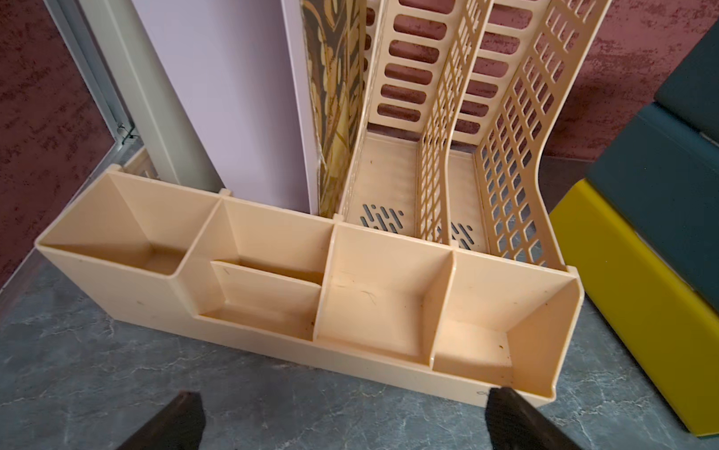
Quick one: depth of the tan slotted file organizer at (338, 293)? [millimeters] Digits only.
Answer: 236
Estimate how far the tan slotted file organizer at (338, 293) lies from the spot at (388, 324) in the physical scene. [millimeters] Digits only.
Answer: 45
Range to the spot at (221, 112)? [millimeters] Digits only.
Answer: 166
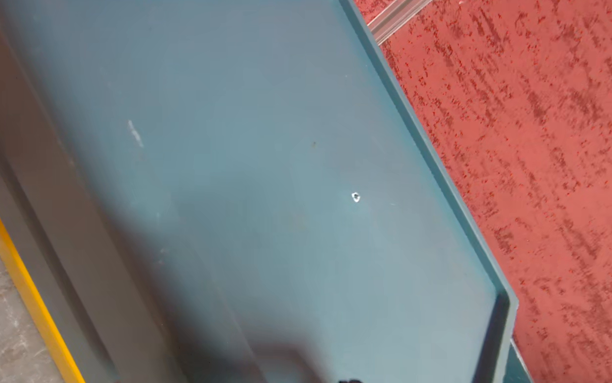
Quick one: depth of the spot at (309, 18)? [millimeters] Digits only.
Answer: 175
Estimate how far the spot at (207, 379) lies from the spot at (310, 138) in the physical scene. [millimeters] Digits only.
Answer: 94
Range to the spot at (310, 138)? [millimeters] Digits only.
Answer: 140
